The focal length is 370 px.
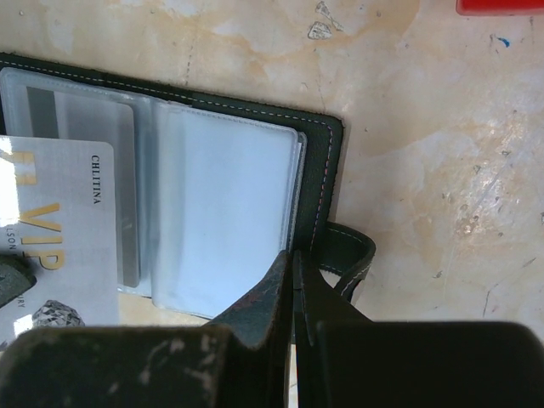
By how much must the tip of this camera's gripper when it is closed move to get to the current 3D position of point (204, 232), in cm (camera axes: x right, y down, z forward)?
(-3.8, -0.9, 1.2)

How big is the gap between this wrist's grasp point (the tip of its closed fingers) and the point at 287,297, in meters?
0.053

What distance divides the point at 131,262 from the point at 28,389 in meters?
0.150

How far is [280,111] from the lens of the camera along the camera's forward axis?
0.446 feet

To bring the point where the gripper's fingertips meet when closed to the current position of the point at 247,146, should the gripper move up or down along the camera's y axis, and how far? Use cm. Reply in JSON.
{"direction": "up", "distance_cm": 4.3}

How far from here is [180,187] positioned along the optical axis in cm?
15.7

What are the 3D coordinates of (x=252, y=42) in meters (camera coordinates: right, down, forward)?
(-0.007, -0.058, 0.134)

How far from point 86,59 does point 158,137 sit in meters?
0.046

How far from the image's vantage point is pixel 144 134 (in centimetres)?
15.4

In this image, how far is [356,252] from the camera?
0.143m

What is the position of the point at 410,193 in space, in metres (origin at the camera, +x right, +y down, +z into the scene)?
(0.052, -0.004, 0.132)

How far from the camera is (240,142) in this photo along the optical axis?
143 mm

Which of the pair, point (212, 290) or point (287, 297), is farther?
point (212, 290)

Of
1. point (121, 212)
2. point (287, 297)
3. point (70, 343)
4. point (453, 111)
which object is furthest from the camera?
point (121, 212)

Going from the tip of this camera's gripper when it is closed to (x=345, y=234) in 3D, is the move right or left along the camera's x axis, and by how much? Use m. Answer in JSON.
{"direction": "right", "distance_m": 0.019}

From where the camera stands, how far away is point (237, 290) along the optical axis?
6.52 inches

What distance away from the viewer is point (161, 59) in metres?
0.148

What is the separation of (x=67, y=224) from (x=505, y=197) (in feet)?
0.514

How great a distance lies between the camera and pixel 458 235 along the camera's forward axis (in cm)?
13.1

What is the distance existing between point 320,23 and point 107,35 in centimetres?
8.7

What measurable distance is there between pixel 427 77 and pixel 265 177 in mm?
68

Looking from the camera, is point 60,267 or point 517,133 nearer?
point 517,133

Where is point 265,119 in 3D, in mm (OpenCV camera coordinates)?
(-2, -31, 138)

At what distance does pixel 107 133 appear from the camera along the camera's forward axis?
15.7cm

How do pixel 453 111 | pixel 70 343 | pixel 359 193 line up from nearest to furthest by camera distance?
1. pixel 70 343
2. pixel 453 111
3. pixel 359 193

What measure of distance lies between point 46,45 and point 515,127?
18.7 centimetres

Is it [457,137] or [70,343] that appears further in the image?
[457,137]
